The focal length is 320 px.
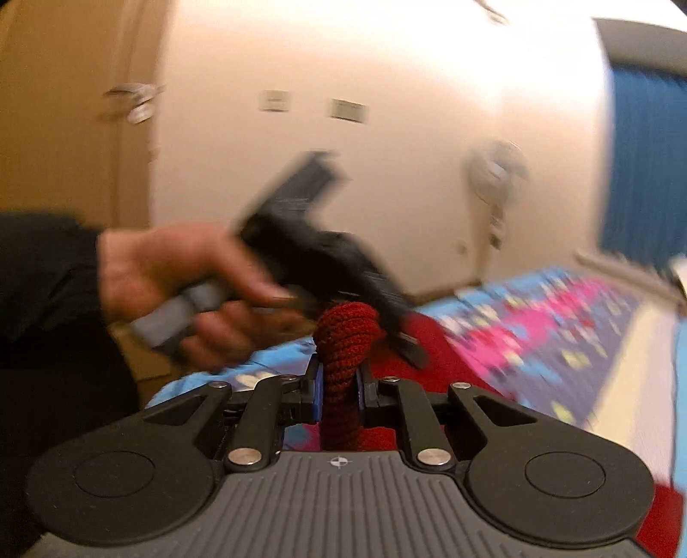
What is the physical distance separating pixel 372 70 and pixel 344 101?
25.0 cm

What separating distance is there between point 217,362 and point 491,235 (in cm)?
215.3

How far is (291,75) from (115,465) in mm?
1422

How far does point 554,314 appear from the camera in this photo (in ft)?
2.551

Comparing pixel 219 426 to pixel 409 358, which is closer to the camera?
pixel 219 426

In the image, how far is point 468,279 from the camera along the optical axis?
2.291 metres

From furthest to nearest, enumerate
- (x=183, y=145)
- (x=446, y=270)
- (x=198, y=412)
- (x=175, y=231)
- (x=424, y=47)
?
(x=446, y=270)
(x=424, y=47)
(x=183, y=145)
(x=175, y=231)
(x=198, y=412)

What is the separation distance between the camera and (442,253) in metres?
2.020

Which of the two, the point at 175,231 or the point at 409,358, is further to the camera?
the point at 409,358

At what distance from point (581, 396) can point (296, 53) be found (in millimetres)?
1484

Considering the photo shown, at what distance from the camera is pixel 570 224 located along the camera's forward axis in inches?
65.47

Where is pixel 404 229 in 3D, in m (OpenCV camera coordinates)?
(0.361, -0.316, 1.758)

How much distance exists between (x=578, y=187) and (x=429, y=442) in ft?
7.320

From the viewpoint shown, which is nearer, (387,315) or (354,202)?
(387,315)

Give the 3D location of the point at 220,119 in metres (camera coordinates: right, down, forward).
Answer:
(-0.451, -0.636, 1.049)

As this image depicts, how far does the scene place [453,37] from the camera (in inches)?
57.90

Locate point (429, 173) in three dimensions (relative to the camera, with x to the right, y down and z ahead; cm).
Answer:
(51.2, -64.7, 172.5)

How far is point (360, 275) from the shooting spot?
0.672 feet

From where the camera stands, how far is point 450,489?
0.154 feet

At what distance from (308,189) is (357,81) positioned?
139.1 centimetres

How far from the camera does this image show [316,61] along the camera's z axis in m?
1.151

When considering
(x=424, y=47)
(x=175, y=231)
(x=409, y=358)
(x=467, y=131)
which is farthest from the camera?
(x=467, y=131)

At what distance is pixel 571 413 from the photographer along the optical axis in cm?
39.0
